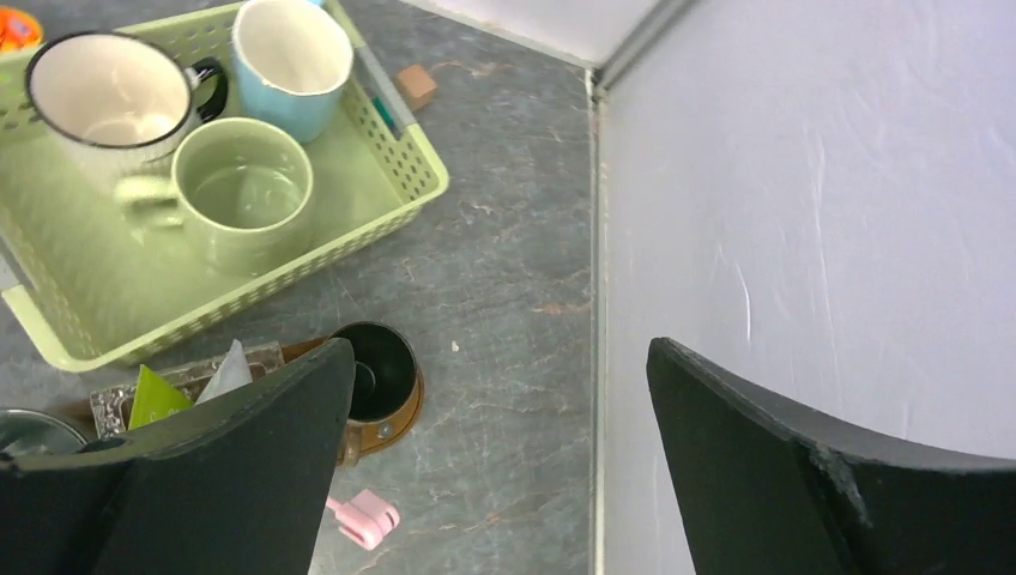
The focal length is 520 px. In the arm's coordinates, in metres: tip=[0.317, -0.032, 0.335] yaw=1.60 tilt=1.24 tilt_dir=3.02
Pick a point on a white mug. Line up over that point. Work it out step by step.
White mug: pixel (107, 86)
Where the gripper would land: (372, 411)
Gap right in the image ≈ -0.194 m
Gap up in the image ≈ 0.211 m
Image right, in the arm's axes = (cos(yaw), sin(yaw)) = (cos(1.60), sin(1.60)) = (-0.029, 1.000)
Image up, in the arm's axes = (-sin(yaw), cos(yaw)) = (-1.000, -0.029)
Move = gap right × image right + gap up × image up = -0.194 × (-0.029, 1.000) + 0.211 × (-1.000, -0.029) = (-0.205, -0.200) m
Goal = tip + move = (0.317, -0.032) + (-0.205, -0.200) = (0.112, -0.232) m
Distance to move = √((-0.205)² + (-0.200)²) = 0.286 m
Lined up already (within 0.02 m)? 0.286 ≥ 0.02, so no
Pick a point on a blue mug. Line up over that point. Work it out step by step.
Blue mug: pixel (290, 42)
Where the gripper would land: (372, 411)
Gap right in the image ≈ -0.084 m
Gap up in the image ≈ 0.267 m
Image right, in the arm's axes = (cos(yaw), sin(yaw)) = (cos(1.60), sin(1.60)) = (-0.029, 1.000)
Image up, in the arm's axes = (-sin(yaw), cos(yaw)) = (-1.000, -0.029)
Move = gap right × image right + gap up × image up = -0.084 × (-0.029, 1.000) + 0.267 × (-1.000, -0.029) = (-0.265, -0.092) m
Goal = tip + move = (0.317, -0.032) + (-0.265, -0.092) = (0.052, -0.124) m
Distance to move = √((-0.265)² + (-0.092)²) = 0.281 m
Lined up already (within 0.02 m)? 0.281 ≥ 0.02, so no
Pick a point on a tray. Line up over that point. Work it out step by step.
Tray: pixel (110, 294)
Where the gripper would land: (372, 411)
Gap right in the image ≈ -0.187 m
Gap up in the image ≈ 0.086 m
Image right, in the arm's axes = (cos(yaw), sin(yaw)) = (cos(1.60), sin(1.60)) = (-0.029, 1.000)
Image up, in the arm's axes = (-sin(yaw), cos(yaw)) = (-1.000, -0.029)
Move = gap right × image right + gap up × image up = -0.187 × (-0.029, 1.000) + 0.086 × (-1.000, -0.029) = (-0.081, -0.189) m
Goal = tip + move = (0.317, -0.032) + (-0.081, -0.189) = (0.236, -0.221) m
Distance to move = √((-0.081)² + (-0.189)²) = 0.206 m
Lined up already (within 0.02 m)? 0.206 ≥ 0.02, so no
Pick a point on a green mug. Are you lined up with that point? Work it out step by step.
Green mug: pixel (234, 197)
Where the gripper would land: (372, 411)
Gap right in the image ≈ -0.116 m
Gap up in the image ≈ 0.179 m
Image right, in the arm's axes = (cos(yaw), sin(yaw)) = (cos(1.60), sin(1.60)) = (-0.029, 1.000)
Image up, in the arm's axes = (-sin(yaw), cos(yaw)) = (-1.000, -0.029)
Move = gap right × image right + gap up × image up = -0.116 × (-0.029, 1.000) + 0.179 × (-1.000, -0.029) = (-0.176, -0.121) m
Goal = tip + move = (0.317, -0.032) + (-0.176, -0.121) = (0.141, -0.153) m
Distance to move = √((-0.176)² + (-0.121)²) = 0.214 m
Lined up (within 0.02 m)? 0.214 ≥ 0.02, so no
